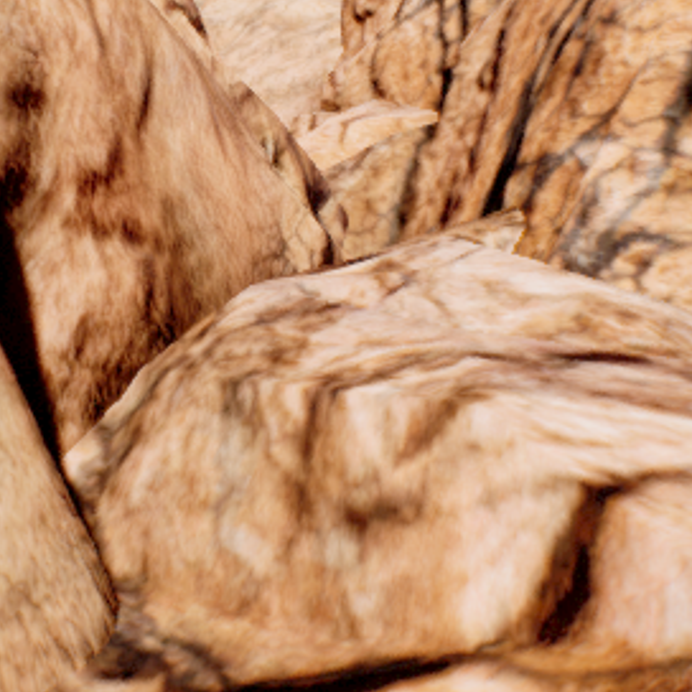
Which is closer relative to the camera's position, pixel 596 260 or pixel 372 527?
pixel 372 527

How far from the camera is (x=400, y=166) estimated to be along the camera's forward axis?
24802 millimetres

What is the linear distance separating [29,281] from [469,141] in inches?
703

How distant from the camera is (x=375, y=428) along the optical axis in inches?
172

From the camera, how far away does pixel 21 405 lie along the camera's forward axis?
4.73m

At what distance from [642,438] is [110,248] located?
4.40 m

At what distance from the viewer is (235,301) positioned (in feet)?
23.4

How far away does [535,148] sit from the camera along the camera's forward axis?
17109mm

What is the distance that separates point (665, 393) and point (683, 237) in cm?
1010

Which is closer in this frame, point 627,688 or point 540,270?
point 627,688

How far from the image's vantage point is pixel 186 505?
16.9 ft

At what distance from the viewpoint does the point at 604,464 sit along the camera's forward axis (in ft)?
12.0

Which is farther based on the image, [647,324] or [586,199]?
[586,199]

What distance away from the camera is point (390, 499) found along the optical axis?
4.20 meters

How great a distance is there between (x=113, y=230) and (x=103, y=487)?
2.11 m

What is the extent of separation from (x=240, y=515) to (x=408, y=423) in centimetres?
125

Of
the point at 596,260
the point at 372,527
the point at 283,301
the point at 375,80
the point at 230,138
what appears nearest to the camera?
the point at 372,527

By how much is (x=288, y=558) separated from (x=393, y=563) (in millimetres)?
691

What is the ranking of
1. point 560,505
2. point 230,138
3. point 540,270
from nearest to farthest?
point 560,505
point 540,270
point 230,138

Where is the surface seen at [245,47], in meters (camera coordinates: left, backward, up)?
(5.38, -42.06, 16.30)

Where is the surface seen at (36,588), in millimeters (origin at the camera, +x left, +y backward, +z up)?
(1593, -4293, -1200)

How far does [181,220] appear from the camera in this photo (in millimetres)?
7906

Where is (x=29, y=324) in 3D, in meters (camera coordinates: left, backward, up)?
(2.48, -6.17, 0.16)
